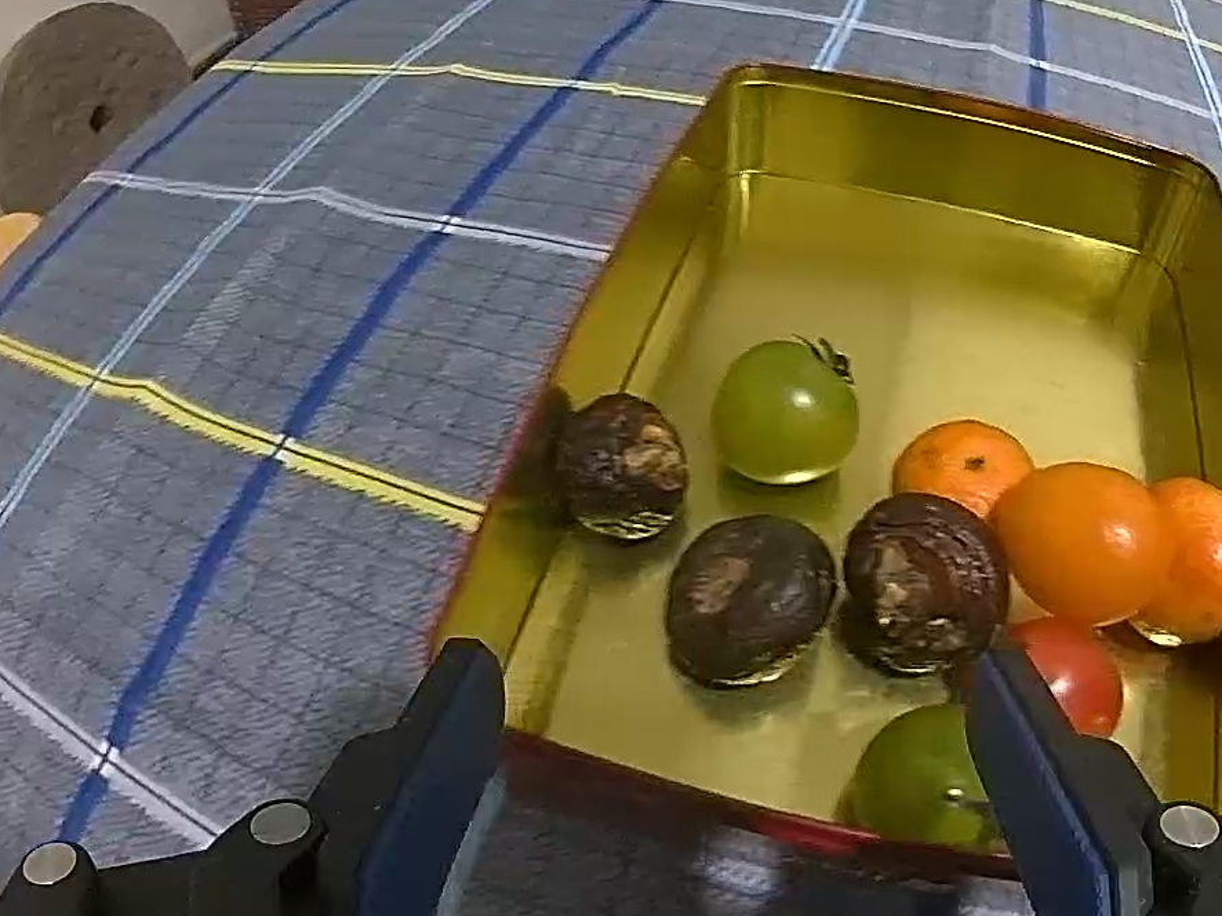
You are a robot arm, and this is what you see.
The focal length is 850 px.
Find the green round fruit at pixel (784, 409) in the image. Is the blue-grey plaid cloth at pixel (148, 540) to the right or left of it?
left

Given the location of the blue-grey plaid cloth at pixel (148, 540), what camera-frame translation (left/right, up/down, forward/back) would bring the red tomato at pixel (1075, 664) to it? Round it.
25 centimeters left, then 2 centimeters up, then 5 centimeters forward

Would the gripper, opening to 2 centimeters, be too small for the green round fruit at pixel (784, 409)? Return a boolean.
true

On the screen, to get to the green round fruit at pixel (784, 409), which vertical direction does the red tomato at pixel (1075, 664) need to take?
up

